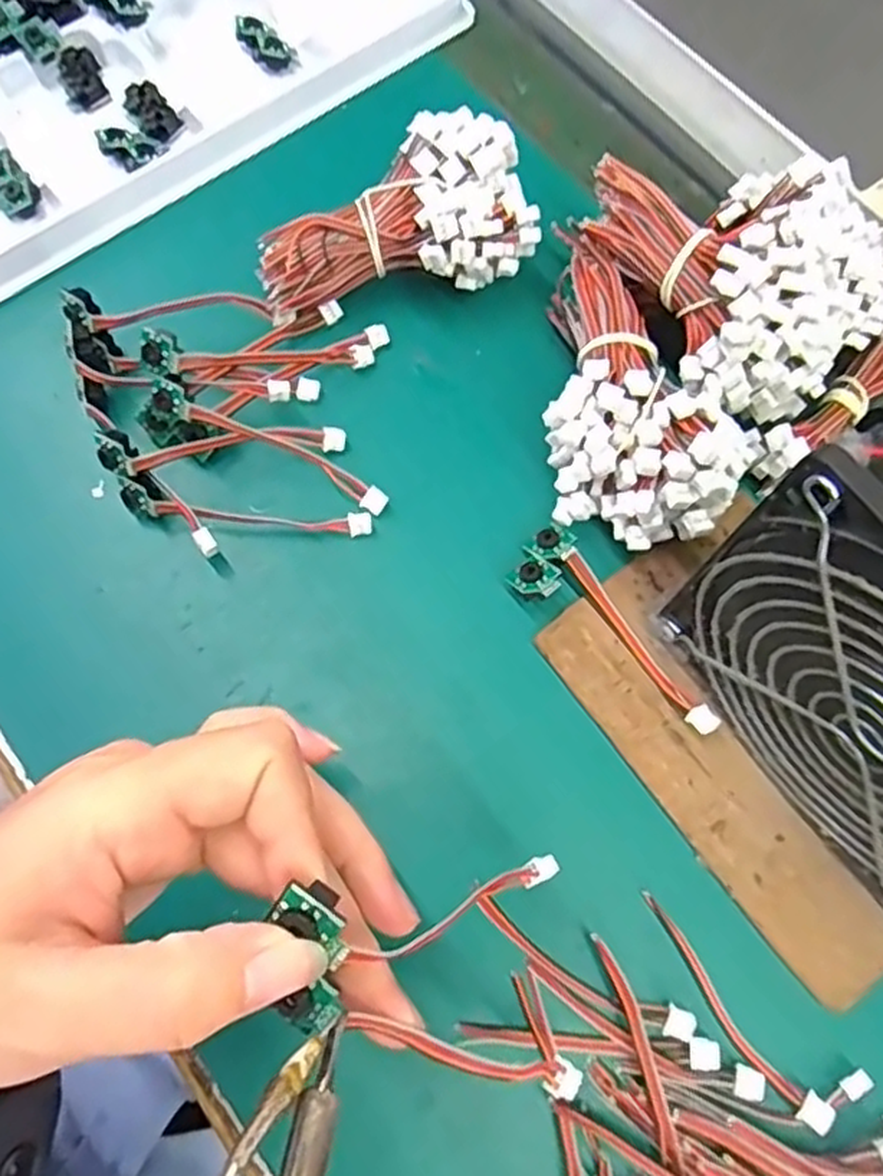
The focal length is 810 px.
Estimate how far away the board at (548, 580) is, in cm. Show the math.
Edges: (517, 566), (721, 723)
Real span ~ 8.6 cm
Apparent span = sqrt((721 - 517)**2 + (723 - 566)**2) = 257 px
Depth = focal length * real span / apparent span = 810 * 8.6 / 257 = 27.1 cm
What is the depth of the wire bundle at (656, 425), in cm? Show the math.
Edges: (563, 272), (736, 493)
Real span ~ 10.0 cm
Apparent span = sqrt((736 - 563)**2 + (493 - 272)**2) = 281 px
Depth = focal length * real span / apparent span = 810 * 10.0 / 281 = 28.8 cm
